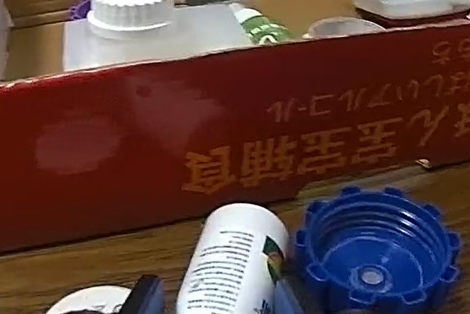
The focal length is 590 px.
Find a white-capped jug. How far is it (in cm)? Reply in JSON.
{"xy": [128, 20], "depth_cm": 24.4}
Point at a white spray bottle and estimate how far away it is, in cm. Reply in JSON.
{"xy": [231, 289], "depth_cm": 15.6}
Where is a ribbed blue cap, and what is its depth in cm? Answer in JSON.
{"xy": [376, 256], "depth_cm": 19.2}
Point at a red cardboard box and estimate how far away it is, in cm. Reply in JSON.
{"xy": [303, 132], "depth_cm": 20.5}
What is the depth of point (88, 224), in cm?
20.6
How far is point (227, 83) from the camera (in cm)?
18.5
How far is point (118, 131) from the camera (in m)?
0.186
